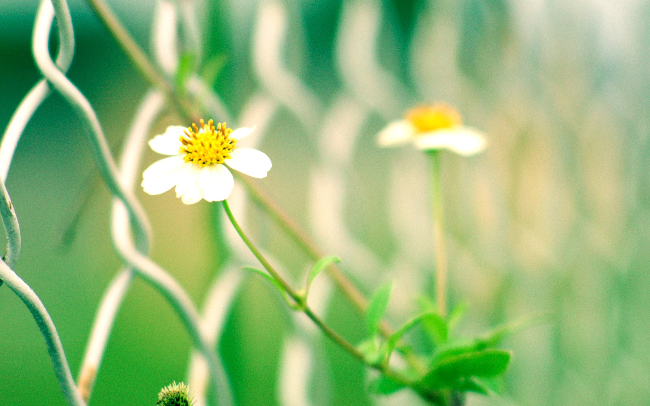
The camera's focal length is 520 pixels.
> What's the camera depth reading for the green leaf at 467,367?
A: 286 millimetres B: 68 millimetres C: 139 millimetres D: 33 millimetres
C
> Estimate the extra distance from the camera to the curved wire at 127,272 compared with the white flower at 202,162.
A: 61 millimetres B: 18 millimetres C: 33 millimetres D: 113 millimetres
C
> quick q: the green stem at 313,315 under 80 millimetres from the cam?
A: Yes B: No
B
> I'd like the distance from the camera to the spot at 162,46.
A: 168 millimetres B: 81 millimetres
A
> What is the depth value of the spot at 166,72?
A: 115 millimetres B: 53 millimetres C: 78 millimetres D: 170 millimetres
D
> What distance separates the spot at 161,63 from the camera?
A: 84 millimetres B: 345 millimetres C: 170 millimetres
C
> I'd like to know the distance between the curved wire at 127,272 and the green leaf at 467,367.
A: 179 millimetres B: 96 millimetres
B
> Under 80 millimetres from the camera, the spot at 168,77?
A: Yes B: No
B
